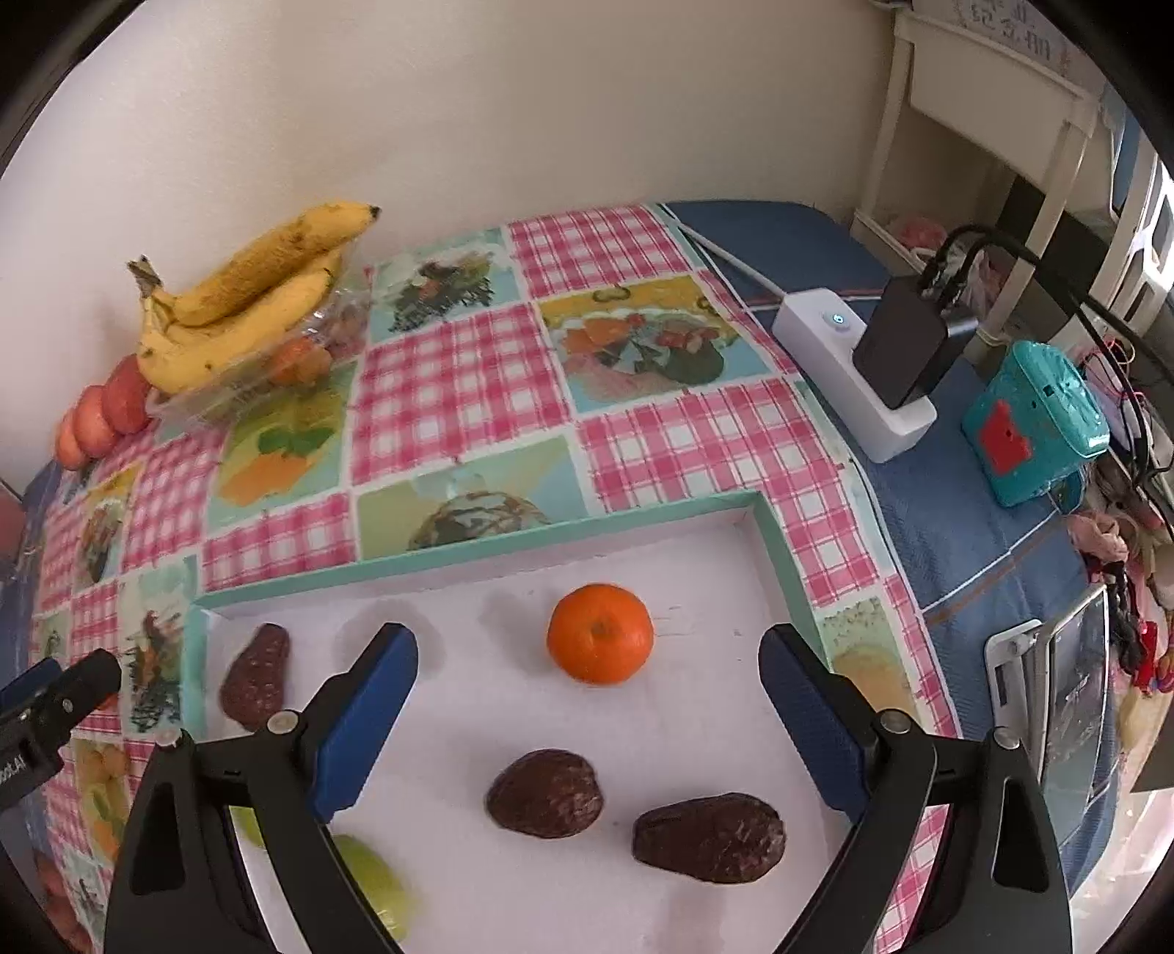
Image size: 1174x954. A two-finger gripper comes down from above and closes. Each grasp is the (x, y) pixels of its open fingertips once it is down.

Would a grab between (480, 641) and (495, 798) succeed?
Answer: No

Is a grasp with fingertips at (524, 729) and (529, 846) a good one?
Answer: Yes

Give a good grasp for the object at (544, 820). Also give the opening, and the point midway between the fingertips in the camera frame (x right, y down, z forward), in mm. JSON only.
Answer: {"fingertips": [[539, 721], [553, 854]], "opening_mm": 56, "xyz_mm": [-15, 107, 145]}

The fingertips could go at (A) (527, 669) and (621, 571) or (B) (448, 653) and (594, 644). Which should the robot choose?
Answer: A

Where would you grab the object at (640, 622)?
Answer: [[521, 646], [676, 632]]

